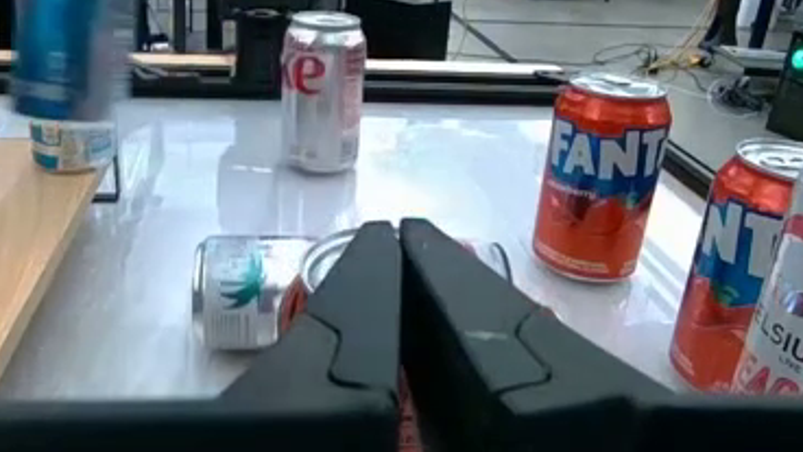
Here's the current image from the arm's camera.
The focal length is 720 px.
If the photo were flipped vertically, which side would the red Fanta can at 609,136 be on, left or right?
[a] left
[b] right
[b] right
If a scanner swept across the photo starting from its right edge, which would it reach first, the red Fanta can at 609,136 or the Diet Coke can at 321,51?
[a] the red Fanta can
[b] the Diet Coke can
[a] the red Fanta can
